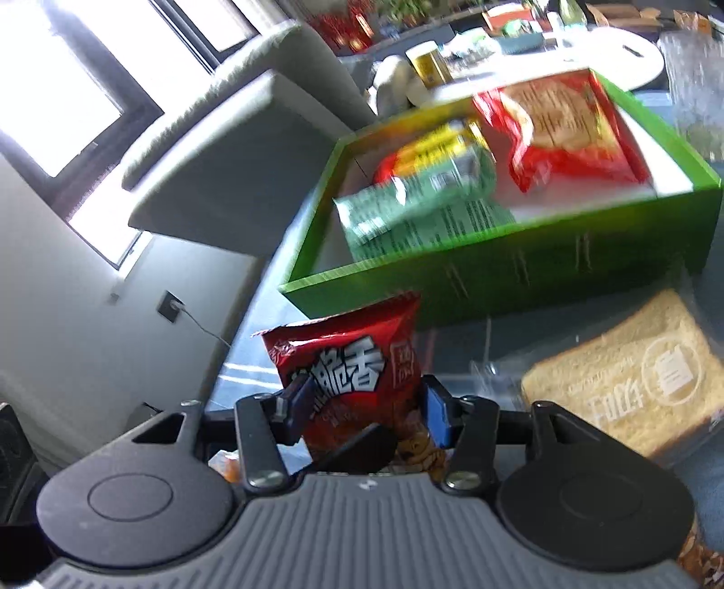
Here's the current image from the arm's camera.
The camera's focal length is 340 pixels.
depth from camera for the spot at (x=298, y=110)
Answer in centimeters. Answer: 42.7 centimeters
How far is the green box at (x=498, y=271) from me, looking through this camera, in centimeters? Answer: 16.0 centimeters
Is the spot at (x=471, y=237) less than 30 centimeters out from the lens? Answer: yes
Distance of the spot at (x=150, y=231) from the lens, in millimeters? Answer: 682 millimeters
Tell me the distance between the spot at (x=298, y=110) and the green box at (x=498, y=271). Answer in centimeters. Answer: 40.8 centimeters
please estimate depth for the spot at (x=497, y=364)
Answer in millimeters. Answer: 176 millimeters
